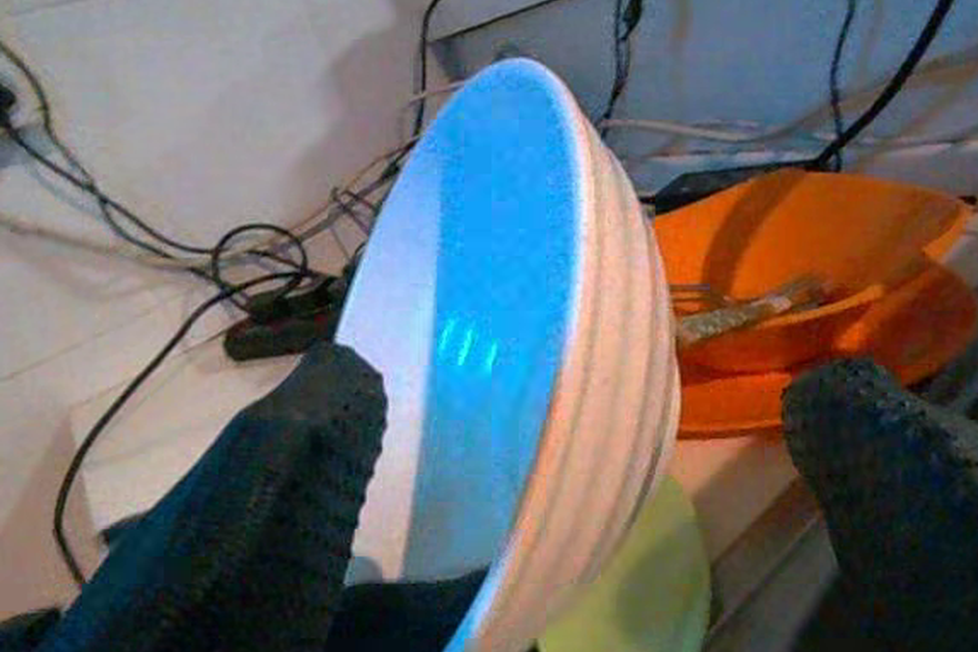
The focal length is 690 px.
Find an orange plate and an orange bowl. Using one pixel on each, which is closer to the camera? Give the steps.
Orange plate: pixel (924, 321), depth ~ 33.9 cm
Orange bowl: pixel (862, 234), depth ~ 38.0 cm
Compare the depths: 33.9 < 38.0
Closer: orange plate
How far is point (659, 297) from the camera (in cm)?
14.7
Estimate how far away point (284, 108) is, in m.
0.75
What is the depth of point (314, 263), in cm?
76.7
